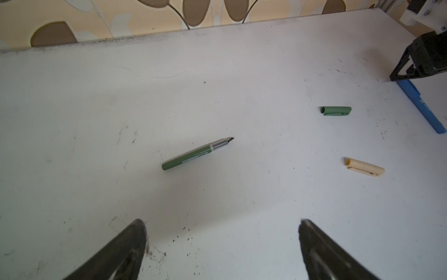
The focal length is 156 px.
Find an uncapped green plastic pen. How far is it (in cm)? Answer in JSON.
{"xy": [196, 153], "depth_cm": 25.0}
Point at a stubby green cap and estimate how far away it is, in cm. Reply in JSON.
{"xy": [336, 110], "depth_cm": 30.4}
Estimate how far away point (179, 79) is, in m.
0.329
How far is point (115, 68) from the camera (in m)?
0.333
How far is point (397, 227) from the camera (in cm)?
22.8
